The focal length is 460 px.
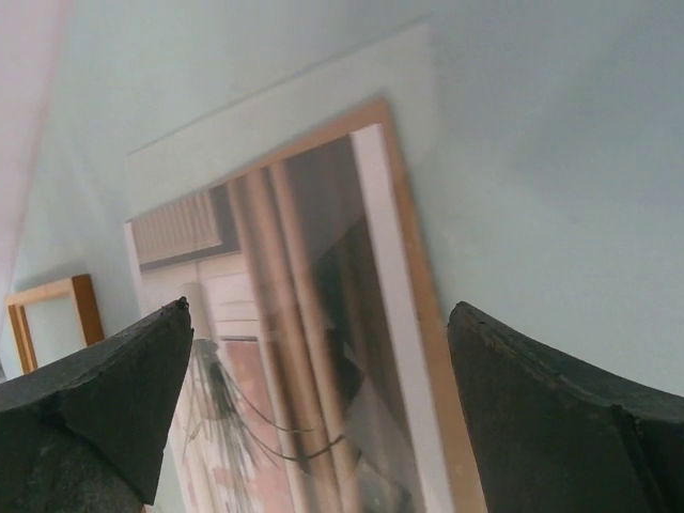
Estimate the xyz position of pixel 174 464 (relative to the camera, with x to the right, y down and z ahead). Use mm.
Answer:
(-159, 197, 428)

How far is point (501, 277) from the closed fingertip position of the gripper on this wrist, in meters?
0.086

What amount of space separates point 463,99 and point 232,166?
0.161 metres

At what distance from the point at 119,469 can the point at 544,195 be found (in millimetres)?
163

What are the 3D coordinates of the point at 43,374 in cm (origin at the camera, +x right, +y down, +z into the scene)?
(-5.7, 2.2, 8.5)

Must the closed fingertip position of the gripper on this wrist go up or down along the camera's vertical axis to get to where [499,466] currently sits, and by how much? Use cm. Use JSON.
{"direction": "down", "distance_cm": 3.2}

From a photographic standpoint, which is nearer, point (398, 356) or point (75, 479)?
point (75, 479)

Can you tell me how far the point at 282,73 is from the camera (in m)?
0.253

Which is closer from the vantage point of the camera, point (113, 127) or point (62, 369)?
point (62, 369)

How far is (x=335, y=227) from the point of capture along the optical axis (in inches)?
9.71

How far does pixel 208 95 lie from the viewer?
0.986 feet

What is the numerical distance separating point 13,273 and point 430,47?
2.542 ft

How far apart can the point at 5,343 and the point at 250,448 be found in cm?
76.0

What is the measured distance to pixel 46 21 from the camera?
0.434 metres

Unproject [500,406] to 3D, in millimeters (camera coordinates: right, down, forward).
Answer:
(36, 34, 106)

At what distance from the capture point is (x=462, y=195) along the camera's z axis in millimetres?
198

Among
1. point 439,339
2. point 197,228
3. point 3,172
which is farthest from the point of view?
point 3,172

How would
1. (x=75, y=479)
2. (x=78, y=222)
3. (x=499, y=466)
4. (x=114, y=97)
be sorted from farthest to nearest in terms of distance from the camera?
(x=78, y=222), (x=114, y=97), (x=499, y=466), (x=75, y=479)

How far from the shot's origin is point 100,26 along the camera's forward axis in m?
0.388

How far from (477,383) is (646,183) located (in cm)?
9.4

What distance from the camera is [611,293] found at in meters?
0.168

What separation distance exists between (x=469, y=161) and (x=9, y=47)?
1.573 feet

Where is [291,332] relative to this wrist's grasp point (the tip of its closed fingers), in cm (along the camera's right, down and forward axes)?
(-2.4, 3.0, 13.6)

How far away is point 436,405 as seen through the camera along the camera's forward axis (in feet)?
0.737

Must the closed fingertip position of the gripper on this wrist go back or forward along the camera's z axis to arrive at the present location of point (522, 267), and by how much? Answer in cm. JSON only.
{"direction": "forward", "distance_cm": 3.8}

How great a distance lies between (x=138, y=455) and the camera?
10.2cm

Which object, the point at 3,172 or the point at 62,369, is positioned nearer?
the point at 62,369
